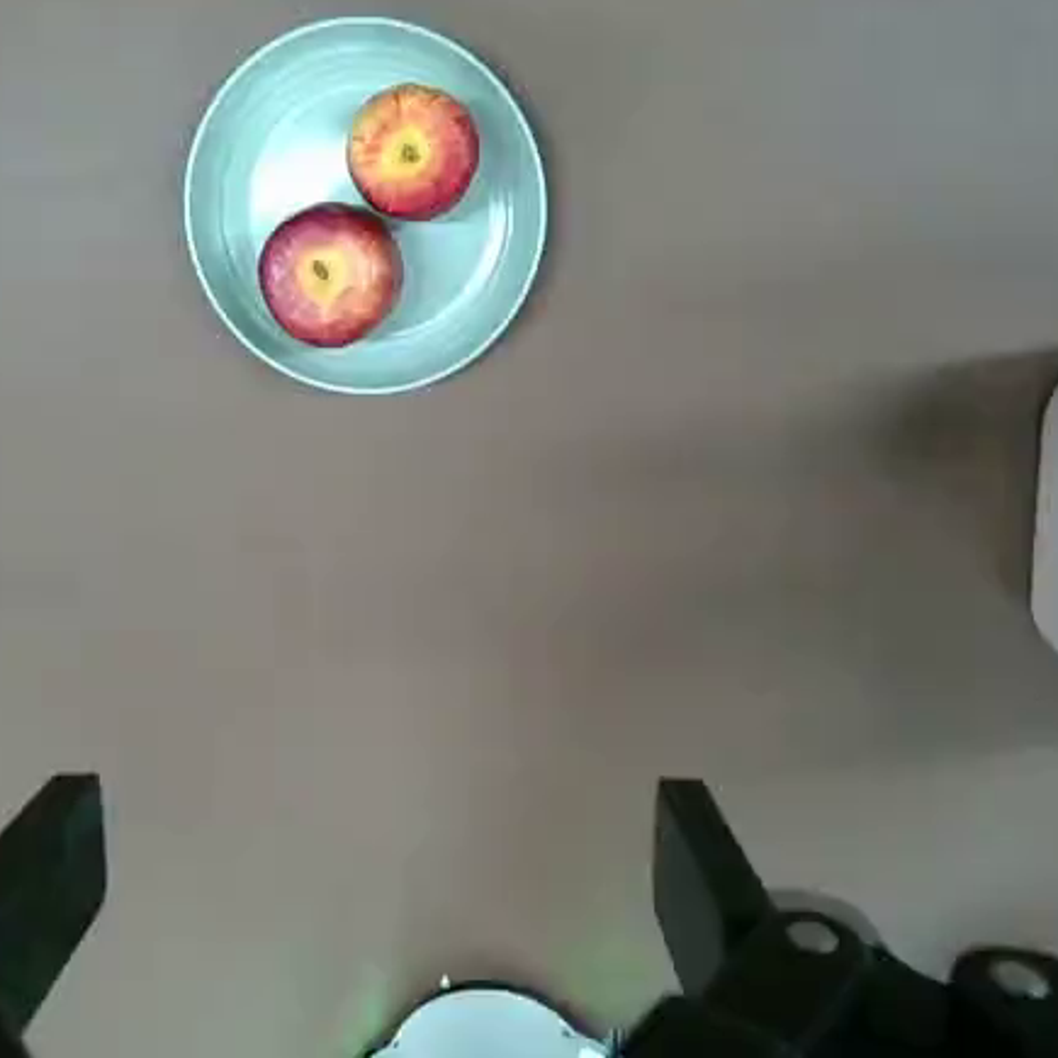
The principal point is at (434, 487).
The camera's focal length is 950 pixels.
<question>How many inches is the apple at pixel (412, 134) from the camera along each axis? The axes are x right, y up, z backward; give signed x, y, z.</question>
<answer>(-0.4, 6.9, -18.3)</answer>
